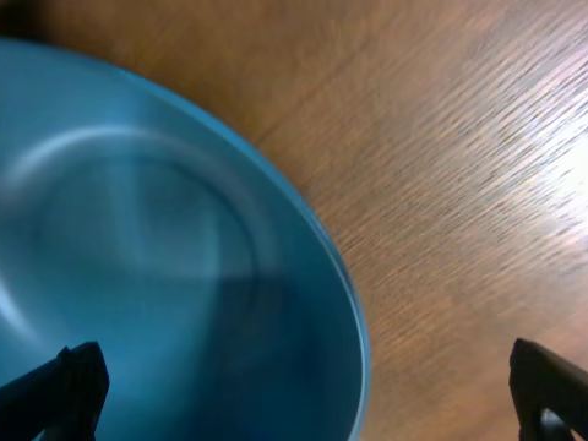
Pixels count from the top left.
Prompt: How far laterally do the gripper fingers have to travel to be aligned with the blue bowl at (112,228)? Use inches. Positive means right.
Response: -3.0

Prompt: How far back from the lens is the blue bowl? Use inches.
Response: 6.4

